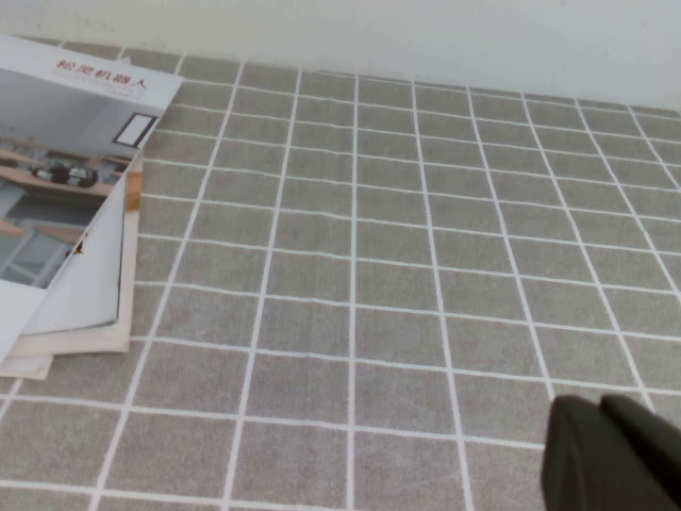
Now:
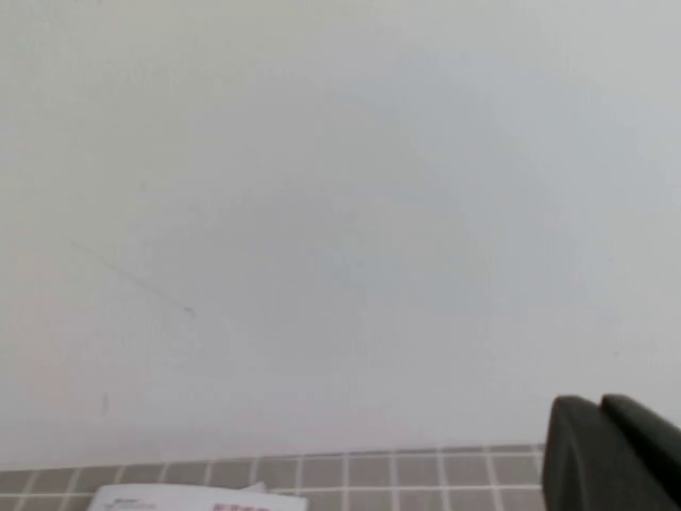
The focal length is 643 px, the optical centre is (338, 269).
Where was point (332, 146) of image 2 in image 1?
out of view
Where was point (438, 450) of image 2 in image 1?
[356, 75]
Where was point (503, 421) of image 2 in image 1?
[437, 45]
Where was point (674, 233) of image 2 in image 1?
out of view
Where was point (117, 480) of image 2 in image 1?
out of view
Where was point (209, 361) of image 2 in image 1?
out of view
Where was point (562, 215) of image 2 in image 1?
out of view
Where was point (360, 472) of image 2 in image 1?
[257, 77]
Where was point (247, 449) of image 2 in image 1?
[115, 33]
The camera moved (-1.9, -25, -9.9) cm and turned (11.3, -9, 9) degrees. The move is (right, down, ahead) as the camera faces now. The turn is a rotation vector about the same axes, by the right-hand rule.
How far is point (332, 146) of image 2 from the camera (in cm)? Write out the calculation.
In image 1: out of view, so can't triangulate
Depth: about 49.5 cm
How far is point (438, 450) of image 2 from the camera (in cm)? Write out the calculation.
In image 1: (356, 75)
Lens distortion: small
With the camera's turn undone = (356, 75) rotated by (-11.3, 9, -9) degrees = (435, 197)
Disparity in y = 197 - 450 = -253 px
Pixels from centre = 197 - 269 = -72 px
Depth = (focal length * move down - pixels from centre * move ahead) / disparity = (643 * (-25) - (-72) * (-9.9)) / (-253) = (-16075 - 712.8) / (-253) = -16787.8 / (-253) = 66.4 cm
